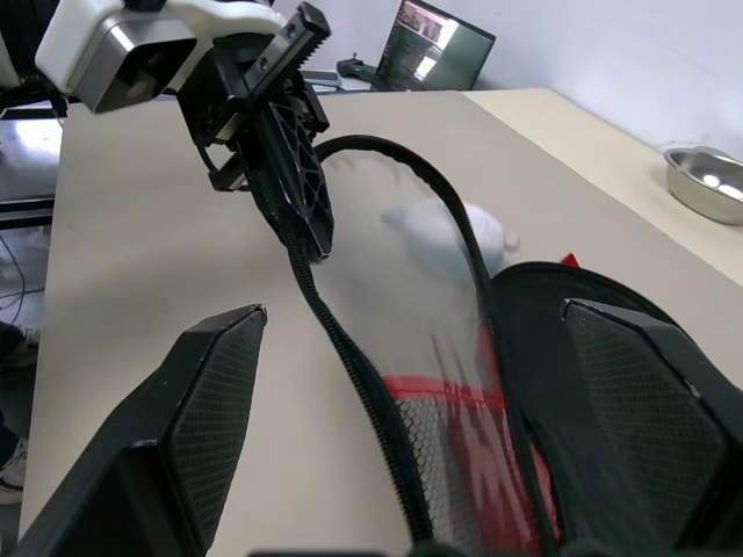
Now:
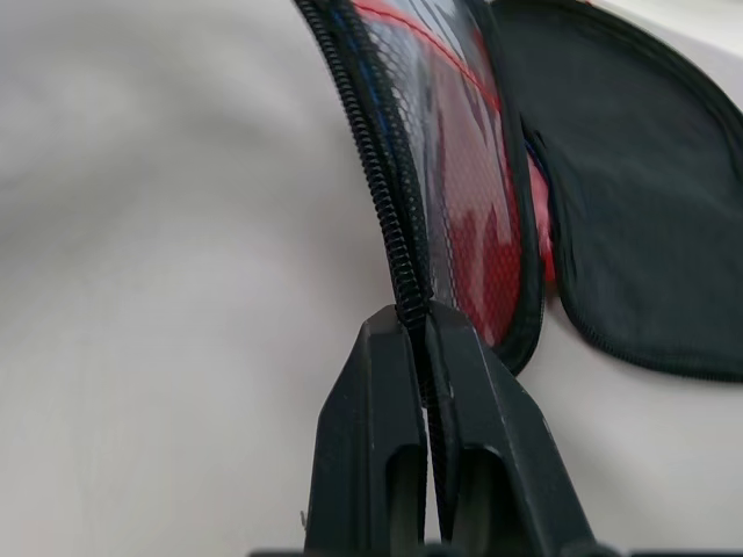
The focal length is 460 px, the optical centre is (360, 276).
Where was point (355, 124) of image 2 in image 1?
moved
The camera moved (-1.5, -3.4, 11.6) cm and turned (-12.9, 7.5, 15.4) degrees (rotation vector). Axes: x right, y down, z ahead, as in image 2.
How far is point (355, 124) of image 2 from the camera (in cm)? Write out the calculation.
Same point in image 1: it moved, so can't triangulate
Estimated depth ≈ 8.3 cm
